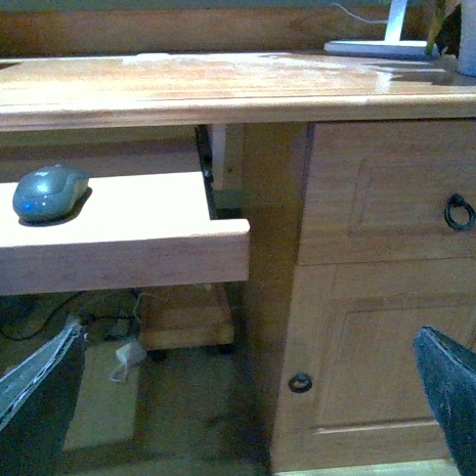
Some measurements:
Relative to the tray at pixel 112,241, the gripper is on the right.
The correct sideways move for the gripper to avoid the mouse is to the right.
